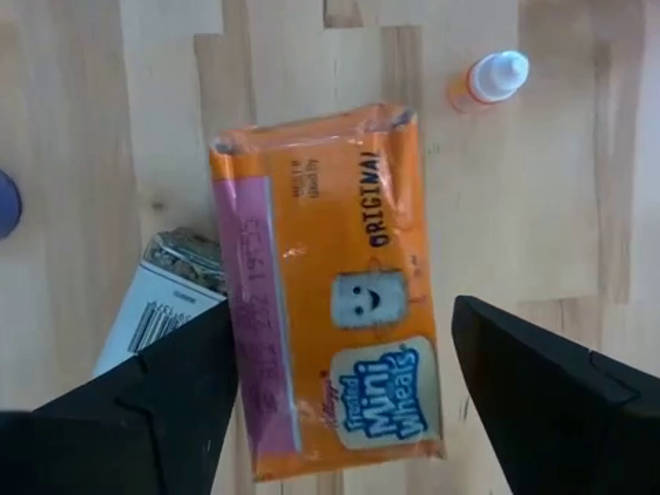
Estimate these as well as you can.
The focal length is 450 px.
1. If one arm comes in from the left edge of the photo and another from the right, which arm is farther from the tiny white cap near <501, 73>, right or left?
left
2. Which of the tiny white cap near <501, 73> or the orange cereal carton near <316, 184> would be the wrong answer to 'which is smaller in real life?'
the orange cereal carton
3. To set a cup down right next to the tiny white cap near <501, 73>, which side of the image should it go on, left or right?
right
